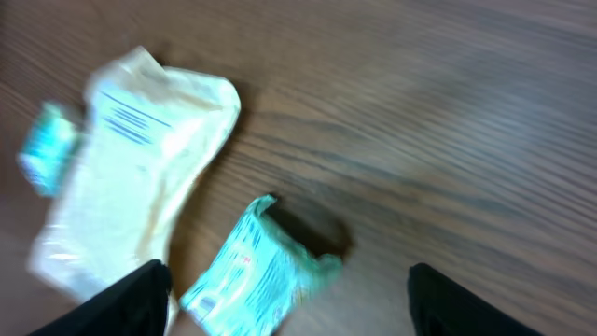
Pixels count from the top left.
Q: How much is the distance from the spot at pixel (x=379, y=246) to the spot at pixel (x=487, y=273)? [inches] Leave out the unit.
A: 2.4
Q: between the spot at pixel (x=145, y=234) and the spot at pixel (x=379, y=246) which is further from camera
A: spot at pixel (x=145, y=234)
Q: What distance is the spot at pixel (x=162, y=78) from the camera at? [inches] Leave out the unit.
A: 9.1
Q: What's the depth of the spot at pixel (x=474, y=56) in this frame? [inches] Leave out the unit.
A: 6.6
